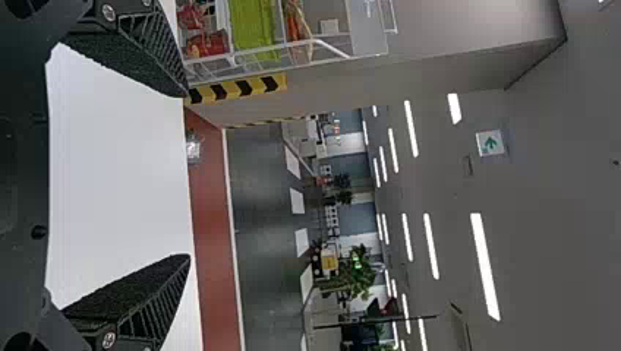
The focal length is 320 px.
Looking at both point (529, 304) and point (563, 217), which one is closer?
point (563, 217)

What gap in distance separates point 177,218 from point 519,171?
3.165 m

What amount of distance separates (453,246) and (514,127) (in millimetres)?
2697

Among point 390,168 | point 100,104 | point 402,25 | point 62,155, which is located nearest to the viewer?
point 62,155

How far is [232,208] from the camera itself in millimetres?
3361

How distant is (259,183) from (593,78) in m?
3.726

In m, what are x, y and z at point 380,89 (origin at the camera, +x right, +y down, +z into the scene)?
(0.534, -0.697, 2.625)

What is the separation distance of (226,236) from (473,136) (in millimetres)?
3021

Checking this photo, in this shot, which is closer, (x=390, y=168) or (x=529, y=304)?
(x=529, y=304)

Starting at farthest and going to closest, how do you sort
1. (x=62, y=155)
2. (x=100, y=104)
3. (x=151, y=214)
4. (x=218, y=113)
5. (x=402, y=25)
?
(x=218, y=113) → (x=402, y=25) → (x=151, y=214) → (x=100, y=104) → (x=62, y=155)

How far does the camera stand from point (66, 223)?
0.330 meters

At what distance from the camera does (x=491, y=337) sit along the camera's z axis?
400.7cm

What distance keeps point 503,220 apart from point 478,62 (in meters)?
1.831

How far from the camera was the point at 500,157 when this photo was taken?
320.8cm

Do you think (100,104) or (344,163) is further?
(344,163)

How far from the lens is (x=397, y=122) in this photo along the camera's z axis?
7542mm

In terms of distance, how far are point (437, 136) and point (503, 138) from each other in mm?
2110

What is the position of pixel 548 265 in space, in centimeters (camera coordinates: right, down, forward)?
(196.8, 77.2, 265.9)

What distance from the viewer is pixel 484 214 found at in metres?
3.757

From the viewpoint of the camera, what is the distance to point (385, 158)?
8.125 metres

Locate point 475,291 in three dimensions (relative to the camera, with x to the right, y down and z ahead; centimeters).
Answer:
(220.9, 162.8, 436.3)

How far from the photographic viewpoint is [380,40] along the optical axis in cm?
177.5

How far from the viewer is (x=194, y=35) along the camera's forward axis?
1690mm
